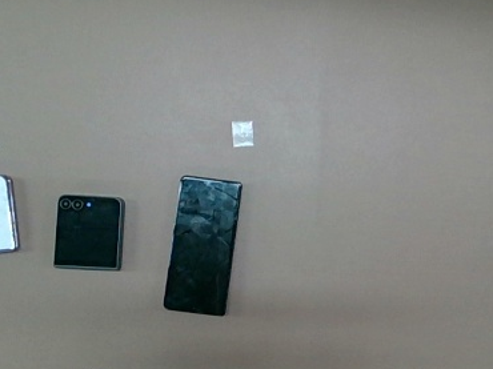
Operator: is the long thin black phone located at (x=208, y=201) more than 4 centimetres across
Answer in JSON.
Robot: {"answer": true}
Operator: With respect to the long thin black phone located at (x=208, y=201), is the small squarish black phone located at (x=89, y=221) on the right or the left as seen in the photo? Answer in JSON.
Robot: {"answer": "left"}
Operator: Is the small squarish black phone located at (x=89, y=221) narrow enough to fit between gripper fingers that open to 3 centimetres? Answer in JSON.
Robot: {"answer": false}
